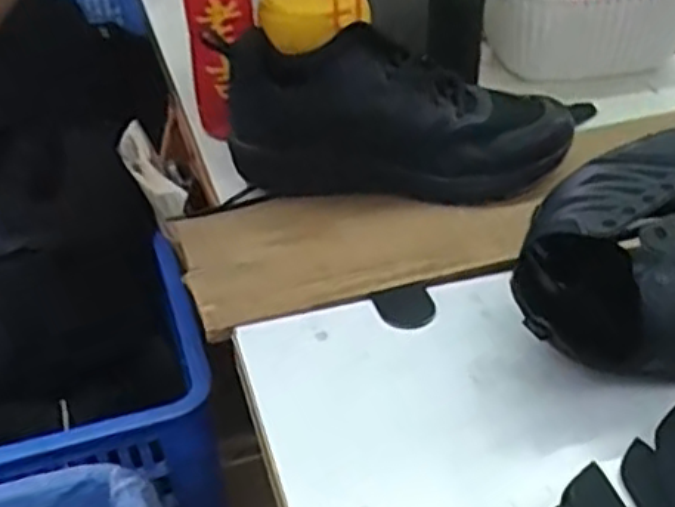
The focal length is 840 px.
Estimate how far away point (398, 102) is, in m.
0.638
